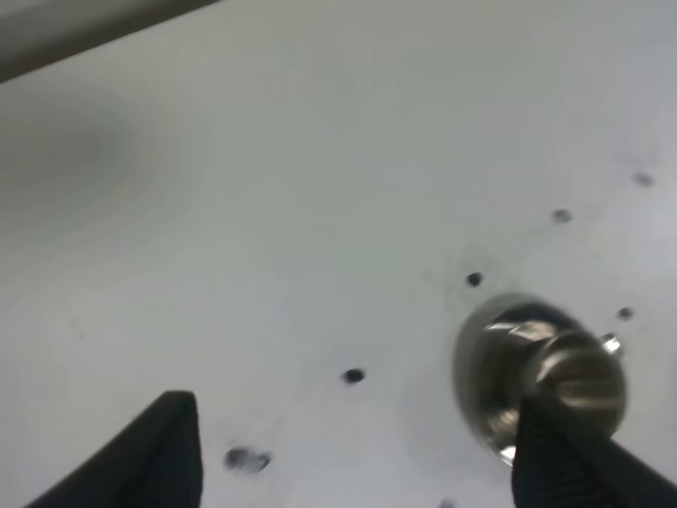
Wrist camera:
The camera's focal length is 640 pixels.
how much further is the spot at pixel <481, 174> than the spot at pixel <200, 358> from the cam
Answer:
The distance from the camera to the spot at pixel <481, 174> exceeds that to the spot at pixel <200, 358> by 8.2 cm.
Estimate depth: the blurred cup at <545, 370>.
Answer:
Seen from the camera, the blurred cup at <545, 370> lies at a depth of 34.5 cm.
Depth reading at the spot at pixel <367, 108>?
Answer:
Relative to the camera, the spot at pixel <367, 108> sits at a depth of 36.5 cm.
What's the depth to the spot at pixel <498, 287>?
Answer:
In camera coordinates, the spot at pixel <498, 287> has a depth of 37.0 cm.
